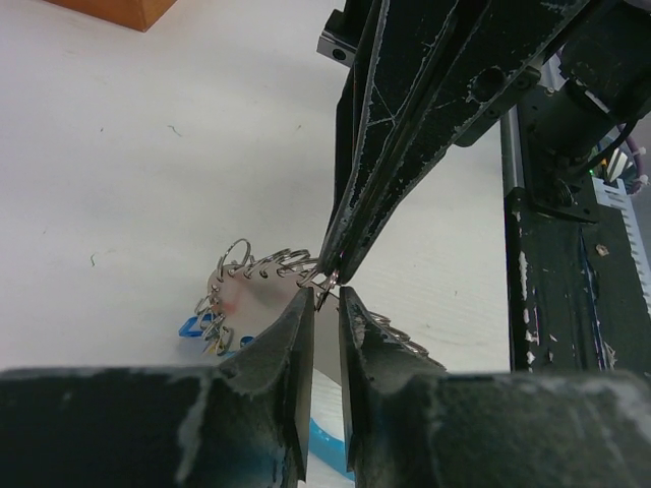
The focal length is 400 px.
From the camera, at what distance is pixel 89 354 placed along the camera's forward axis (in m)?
0.239

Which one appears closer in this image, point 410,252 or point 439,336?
point 439,336

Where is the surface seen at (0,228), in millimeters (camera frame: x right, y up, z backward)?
(-227, 10, -269)

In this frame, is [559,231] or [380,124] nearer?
[380,124]

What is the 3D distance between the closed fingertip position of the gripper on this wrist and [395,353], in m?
0.067

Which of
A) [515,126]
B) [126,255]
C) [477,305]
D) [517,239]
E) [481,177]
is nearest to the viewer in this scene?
[126,255]

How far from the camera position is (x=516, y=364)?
0.291 metres

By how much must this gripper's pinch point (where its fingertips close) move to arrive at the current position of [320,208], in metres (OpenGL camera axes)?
(-0.007, 0.048, -0.180)

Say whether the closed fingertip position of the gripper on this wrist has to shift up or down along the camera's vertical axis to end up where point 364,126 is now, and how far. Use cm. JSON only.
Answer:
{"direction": "up", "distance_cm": 5.4}

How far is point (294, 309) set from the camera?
0.381 feet

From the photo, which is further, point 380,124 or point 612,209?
point 612,209

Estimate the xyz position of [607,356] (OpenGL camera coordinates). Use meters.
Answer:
(0.214, -0.088, -0.304)

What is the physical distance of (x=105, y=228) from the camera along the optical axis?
284 mm

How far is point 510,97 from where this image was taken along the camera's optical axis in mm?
141

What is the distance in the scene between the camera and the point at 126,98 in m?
0.354

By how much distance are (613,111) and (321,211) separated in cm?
26.6

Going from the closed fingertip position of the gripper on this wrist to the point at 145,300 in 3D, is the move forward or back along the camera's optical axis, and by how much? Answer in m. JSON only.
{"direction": "forward", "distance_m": 0.113}

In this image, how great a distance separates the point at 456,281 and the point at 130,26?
407 mm

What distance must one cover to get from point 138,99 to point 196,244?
0.165 m

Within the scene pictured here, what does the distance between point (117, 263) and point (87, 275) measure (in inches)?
0.75

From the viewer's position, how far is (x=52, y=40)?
1.229ft

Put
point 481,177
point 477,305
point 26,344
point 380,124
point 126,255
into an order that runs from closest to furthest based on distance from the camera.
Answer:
point 380,124, point 26,344, point 126,255, point 477,305, point 481,177

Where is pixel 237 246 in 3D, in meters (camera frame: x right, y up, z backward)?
(-0.070, -0.002, -0.297)

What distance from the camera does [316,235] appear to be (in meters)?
0.315

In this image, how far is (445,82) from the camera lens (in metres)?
0.109

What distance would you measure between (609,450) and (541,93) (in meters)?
0.530

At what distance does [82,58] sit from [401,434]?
1.497 feet
